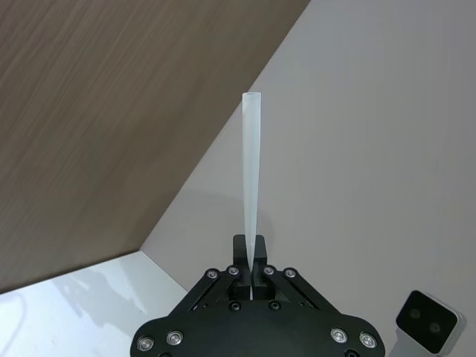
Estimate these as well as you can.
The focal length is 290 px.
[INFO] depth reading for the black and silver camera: 25.7cm
